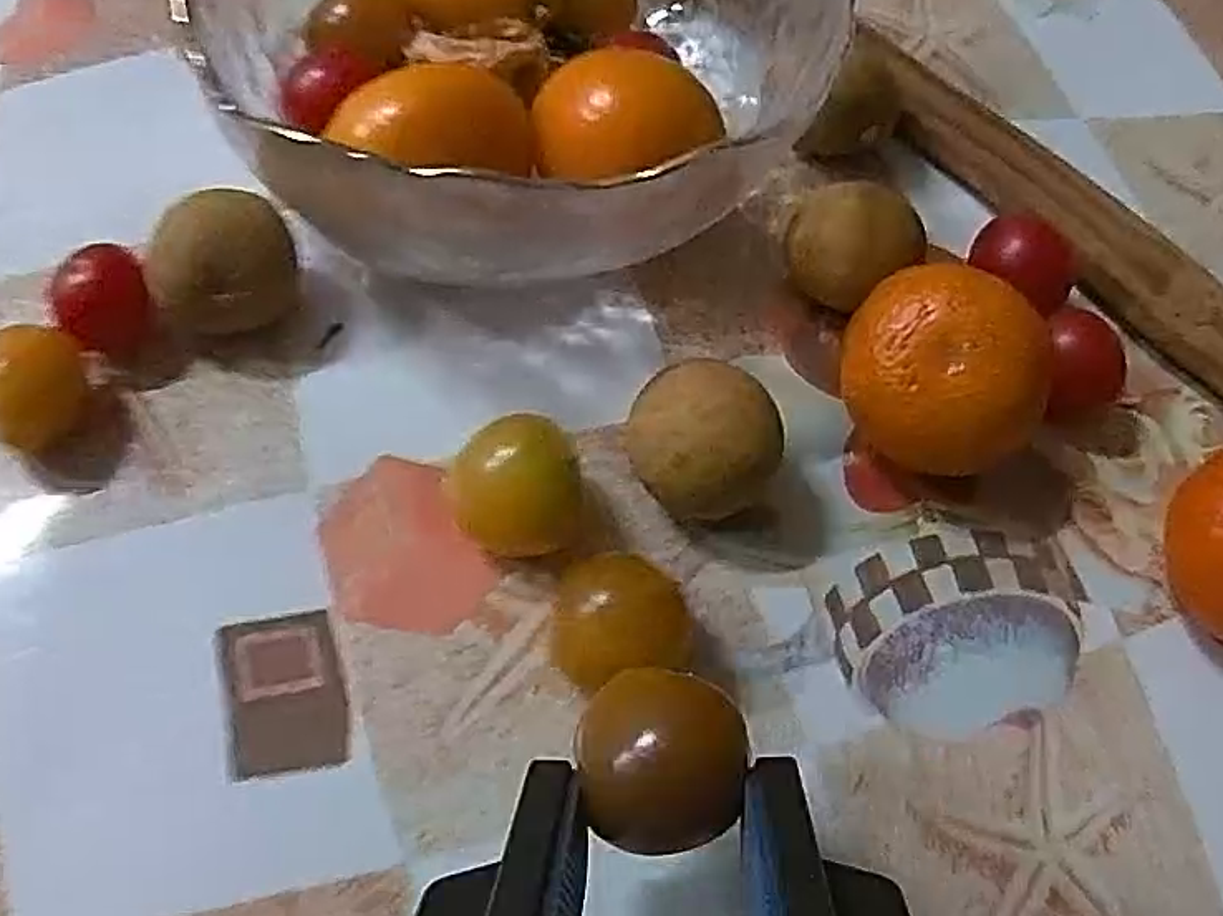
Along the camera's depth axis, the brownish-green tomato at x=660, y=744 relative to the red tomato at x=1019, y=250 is closer.
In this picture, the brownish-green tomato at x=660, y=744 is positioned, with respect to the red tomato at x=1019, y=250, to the left.
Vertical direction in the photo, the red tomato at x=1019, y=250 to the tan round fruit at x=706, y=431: down.
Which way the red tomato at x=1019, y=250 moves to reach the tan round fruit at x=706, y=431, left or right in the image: left.
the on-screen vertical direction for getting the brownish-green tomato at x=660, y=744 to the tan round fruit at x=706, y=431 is up
